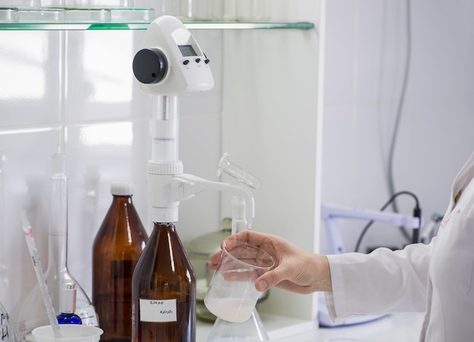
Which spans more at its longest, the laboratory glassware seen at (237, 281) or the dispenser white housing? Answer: the dispenser white housing
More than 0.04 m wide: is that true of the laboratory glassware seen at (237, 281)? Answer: yep
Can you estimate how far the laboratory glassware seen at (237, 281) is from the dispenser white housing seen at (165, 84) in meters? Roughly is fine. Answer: 0.3 m
